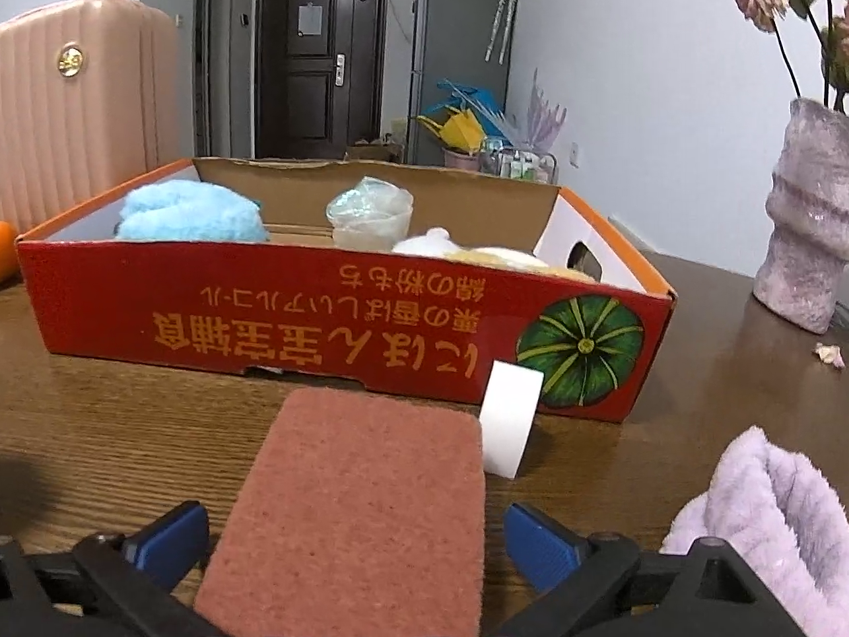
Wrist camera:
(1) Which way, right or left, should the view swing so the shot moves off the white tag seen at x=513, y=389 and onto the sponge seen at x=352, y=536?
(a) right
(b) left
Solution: (b) left
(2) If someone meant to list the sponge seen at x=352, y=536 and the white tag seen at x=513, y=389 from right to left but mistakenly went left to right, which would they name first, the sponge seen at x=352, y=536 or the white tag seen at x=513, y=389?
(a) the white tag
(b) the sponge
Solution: (b) the sponge
